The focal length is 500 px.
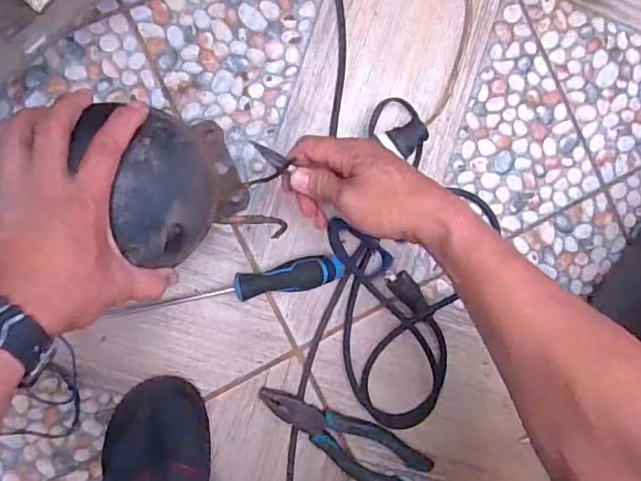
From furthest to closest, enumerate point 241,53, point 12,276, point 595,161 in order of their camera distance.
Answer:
1. point 595,161
2. point 241,53
3. point 12,276

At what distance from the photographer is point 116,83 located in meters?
0.513

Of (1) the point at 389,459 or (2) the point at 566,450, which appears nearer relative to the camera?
(2) the point at 566,450

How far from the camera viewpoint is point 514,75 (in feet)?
1.860

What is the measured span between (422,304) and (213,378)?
238mm

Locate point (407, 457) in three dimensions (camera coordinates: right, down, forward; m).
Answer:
(0.096, 0.238, 0.570)

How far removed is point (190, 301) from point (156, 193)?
202 millimetres

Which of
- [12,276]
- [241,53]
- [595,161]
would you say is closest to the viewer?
[12,276]

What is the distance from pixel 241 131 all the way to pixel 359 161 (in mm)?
192

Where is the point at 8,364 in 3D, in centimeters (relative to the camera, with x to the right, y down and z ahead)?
(-16.4, 6.5, 27.0)

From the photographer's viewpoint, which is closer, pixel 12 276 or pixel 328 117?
pixel 12 276

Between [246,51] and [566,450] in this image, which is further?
[246,51]

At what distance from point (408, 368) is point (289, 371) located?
0.130 m

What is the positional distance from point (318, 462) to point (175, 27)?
492 millimetres

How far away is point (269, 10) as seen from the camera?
0.527 metres

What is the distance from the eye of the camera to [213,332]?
21.50 inches

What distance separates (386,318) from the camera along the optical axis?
55.4 cm

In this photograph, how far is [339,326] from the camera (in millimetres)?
556

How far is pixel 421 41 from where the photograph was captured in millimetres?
550

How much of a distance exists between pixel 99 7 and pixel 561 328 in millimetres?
513

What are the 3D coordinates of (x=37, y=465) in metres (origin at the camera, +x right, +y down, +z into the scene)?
(-0.288, 0.228, 0.529)

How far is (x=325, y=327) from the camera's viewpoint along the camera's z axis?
1.822 ft

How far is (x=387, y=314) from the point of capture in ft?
1.817
